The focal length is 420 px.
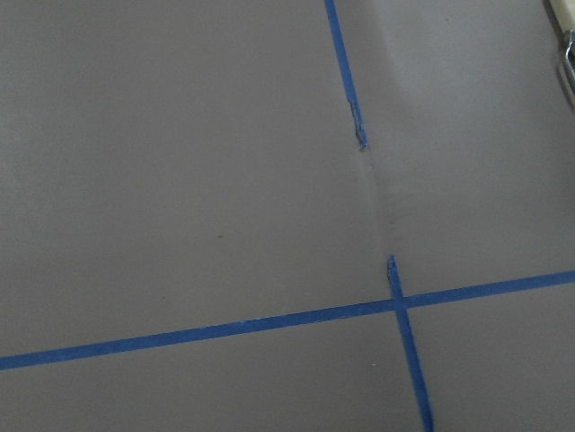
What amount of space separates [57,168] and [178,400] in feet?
0.779

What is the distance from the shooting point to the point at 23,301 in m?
0.354

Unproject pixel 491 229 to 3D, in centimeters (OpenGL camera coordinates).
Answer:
(18.3, -1.0, -37.6)

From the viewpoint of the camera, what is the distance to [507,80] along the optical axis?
1.387ft

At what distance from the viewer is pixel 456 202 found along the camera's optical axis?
0.383 m

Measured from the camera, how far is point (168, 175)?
38.9 centimetres

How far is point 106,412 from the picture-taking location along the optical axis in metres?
0.329

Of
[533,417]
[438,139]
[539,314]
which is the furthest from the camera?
[438,139]

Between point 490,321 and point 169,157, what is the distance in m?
0.319

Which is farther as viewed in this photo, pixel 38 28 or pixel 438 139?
pixel 38 28

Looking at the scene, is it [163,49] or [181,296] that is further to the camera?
[163,49]

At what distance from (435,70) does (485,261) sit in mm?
198

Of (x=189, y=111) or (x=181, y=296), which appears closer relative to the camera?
(x=181, y=296)

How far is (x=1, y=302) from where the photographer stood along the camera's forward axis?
0.353 meters

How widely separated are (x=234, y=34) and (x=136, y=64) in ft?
0.347

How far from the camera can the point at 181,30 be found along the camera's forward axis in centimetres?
43.7

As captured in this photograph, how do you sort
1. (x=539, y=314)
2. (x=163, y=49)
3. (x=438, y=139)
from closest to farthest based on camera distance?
1. (x=539, y=314)
2. (x=438, y=139)
3. (x=163, y=49)

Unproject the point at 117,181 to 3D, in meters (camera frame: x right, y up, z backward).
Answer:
(-0.158, 0.034, -0.386)

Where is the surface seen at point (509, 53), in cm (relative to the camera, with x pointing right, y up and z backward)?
(23.1, 17.1, -43.3)

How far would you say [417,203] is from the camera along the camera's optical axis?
38.3 centimetres

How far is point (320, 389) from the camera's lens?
335mm

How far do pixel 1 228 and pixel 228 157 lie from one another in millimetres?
212

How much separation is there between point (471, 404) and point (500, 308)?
0.083 metres
